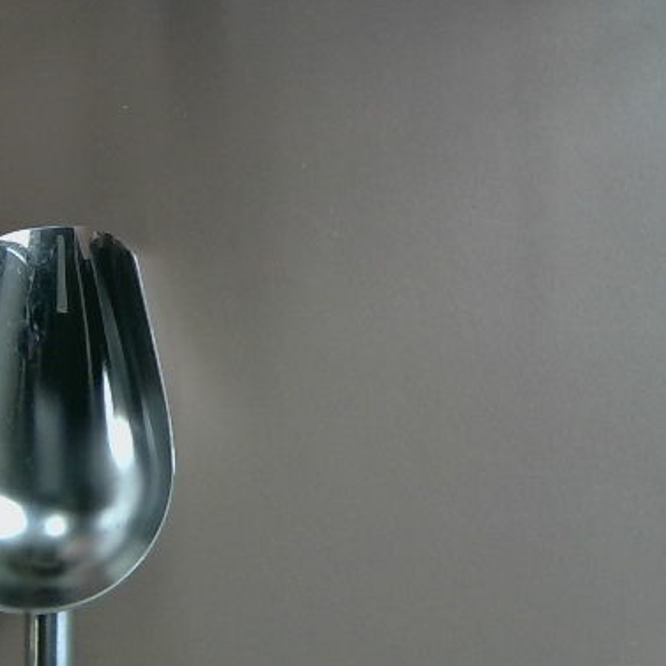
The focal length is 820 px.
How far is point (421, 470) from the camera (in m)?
0.357
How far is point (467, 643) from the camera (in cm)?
35.8
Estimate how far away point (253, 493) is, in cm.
35.2
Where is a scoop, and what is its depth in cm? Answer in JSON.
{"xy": [43, 472], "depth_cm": 32.4}
